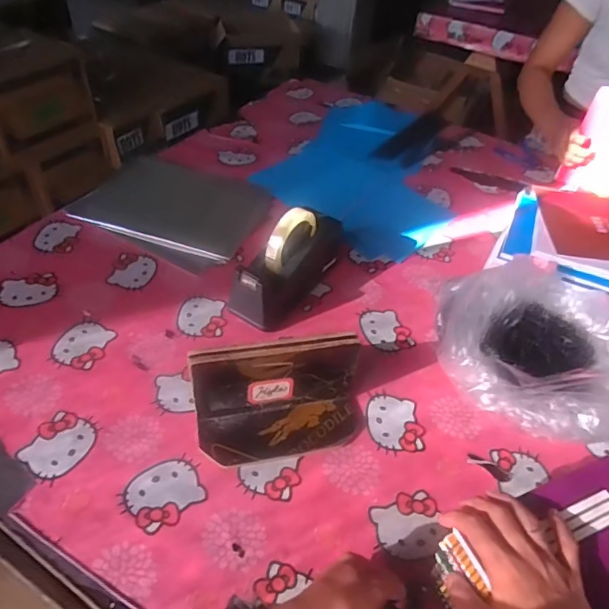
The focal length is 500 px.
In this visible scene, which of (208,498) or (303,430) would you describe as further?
(303,430)

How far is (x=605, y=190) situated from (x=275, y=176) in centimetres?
71.0

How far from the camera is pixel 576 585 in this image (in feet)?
1.28

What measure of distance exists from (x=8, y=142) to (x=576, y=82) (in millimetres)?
1875

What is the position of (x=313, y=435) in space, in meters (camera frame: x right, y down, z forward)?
(0.011, 0.164, 0.620)

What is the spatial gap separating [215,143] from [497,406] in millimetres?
838

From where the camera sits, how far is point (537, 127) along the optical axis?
4.132 ft

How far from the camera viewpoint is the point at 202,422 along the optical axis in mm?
612

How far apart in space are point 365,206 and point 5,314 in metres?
0.66

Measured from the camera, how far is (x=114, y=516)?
53.9 centimetres

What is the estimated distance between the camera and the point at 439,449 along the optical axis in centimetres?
61.9

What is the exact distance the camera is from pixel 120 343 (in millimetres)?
707

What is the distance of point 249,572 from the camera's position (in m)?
0.51

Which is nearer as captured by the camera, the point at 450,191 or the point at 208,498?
the point at 208,498

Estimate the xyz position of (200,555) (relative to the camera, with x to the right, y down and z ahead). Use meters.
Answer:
(-0.108, 0.261, 0.516)

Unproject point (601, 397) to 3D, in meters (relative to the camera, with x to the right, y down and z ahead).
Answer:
(0.367, 0.115, 0.614)

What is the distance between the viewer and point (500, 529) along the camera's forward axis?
0.42m

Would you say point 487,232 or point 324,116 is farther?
point 324,116

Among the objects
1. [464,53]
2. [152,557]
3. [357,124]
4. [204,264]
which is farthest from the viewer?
[464,53]

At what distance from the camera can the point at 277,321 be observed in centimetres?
74.3

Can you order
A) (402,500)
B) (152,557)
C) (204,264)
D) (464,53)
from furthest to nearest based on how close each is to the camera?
(464,53) → (204,264) → (402,500) → (152,557)

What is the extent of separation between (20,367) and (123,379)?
14.0 cm

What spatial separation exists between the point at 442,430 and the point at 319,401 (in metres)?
0.16
